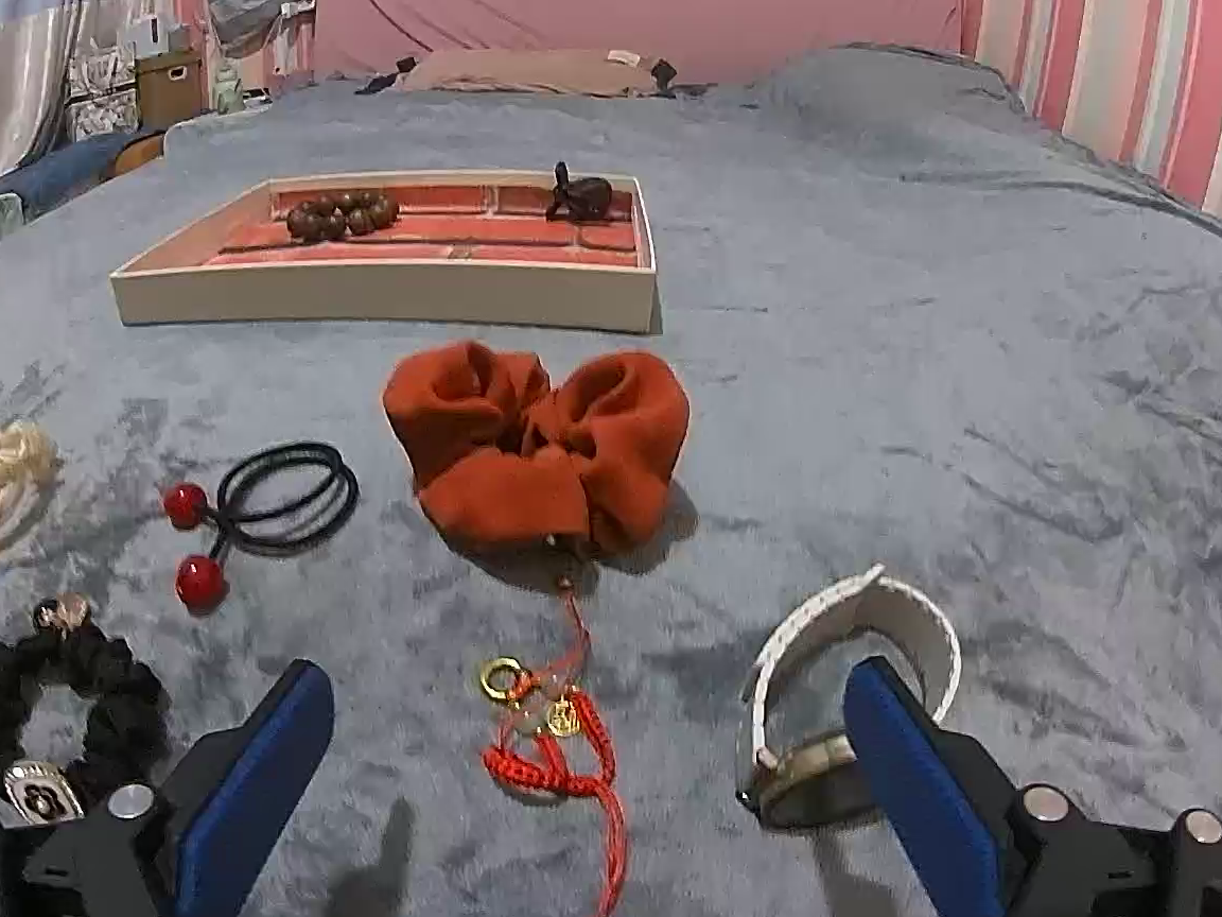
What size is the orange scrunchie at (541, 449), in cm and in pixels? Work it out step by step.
Physical span ≈ 9.0 cm
Opposite edges: (403, 450), (681, 450)
Span in pixels = 681 - 403 = 278 px
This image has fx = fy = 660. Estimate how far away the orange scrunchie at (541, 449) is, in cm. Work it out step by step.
Distance = focal length · physical span / span in pixels = 660 · 9.0 / 278 = 21.4 cm
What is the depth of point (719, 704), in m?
0.171
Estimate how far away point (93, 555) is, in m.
0.182
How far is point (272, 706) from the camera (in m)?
0.091
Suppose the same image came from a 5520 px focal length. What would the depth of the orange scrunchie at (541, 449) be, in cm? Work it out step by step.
Distance = focal length · physical span / span in pixels = 5520 · 9.0 / 278 = 178.7 cm
